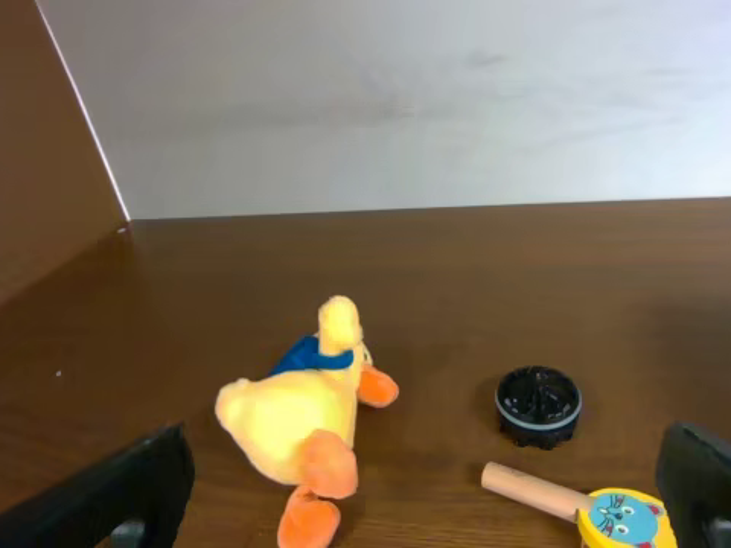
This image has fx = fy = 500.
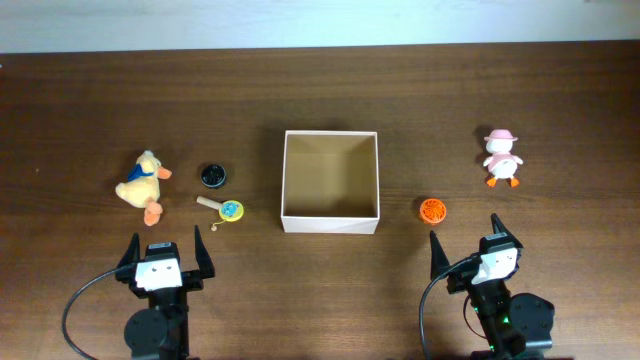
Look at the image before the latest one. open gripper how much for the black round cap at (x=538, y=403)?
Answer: ~50 millimetres
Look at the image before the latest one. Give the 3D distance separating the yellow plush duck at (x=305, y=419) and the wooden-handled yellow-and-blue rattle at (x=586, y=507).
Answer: ~152 millimetres
